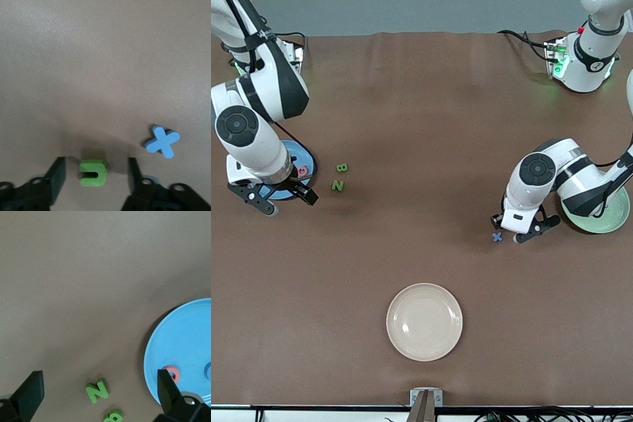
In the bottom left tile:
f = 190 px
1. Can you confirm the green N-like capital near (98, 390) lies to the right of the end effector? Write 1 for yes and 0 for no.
0
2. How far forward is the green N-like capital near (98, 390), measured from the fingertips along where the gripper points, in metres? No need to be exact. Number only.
0.14
